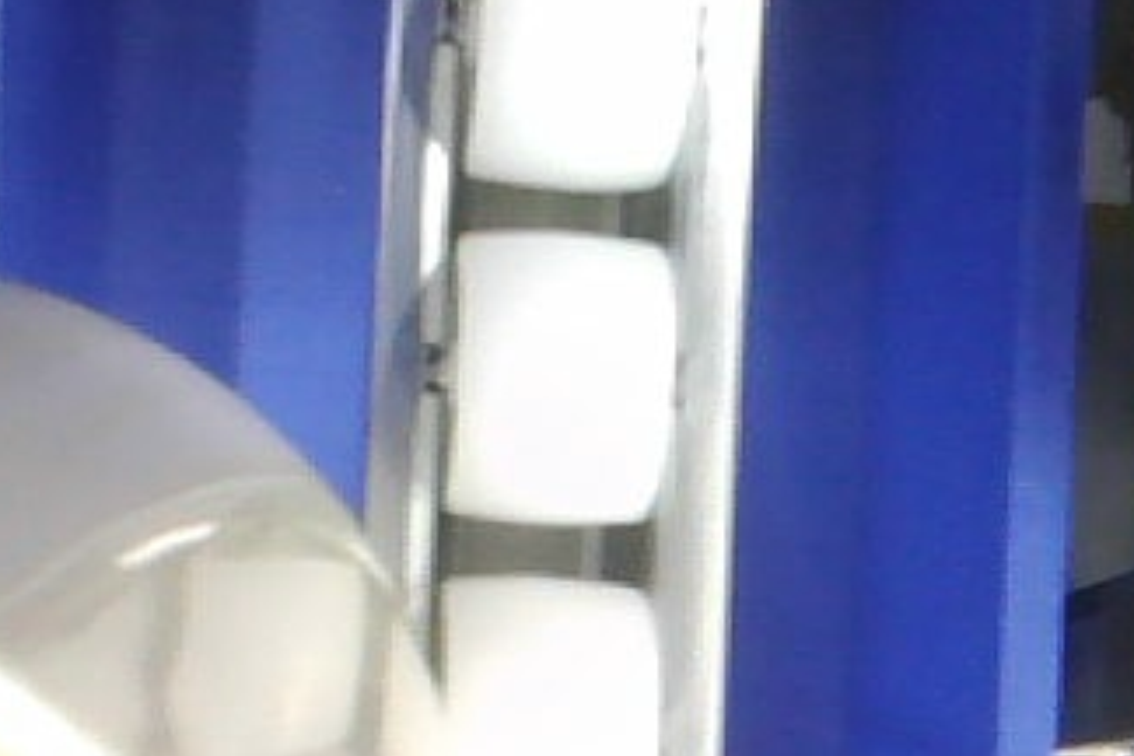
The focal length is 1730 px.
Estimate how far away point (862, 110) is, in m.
0.682
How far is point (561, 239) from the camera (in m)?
0.188
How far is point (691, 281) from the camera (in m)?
0.192
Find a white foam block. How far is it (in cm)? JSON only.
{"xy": [561, 404], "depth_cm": 18.8}
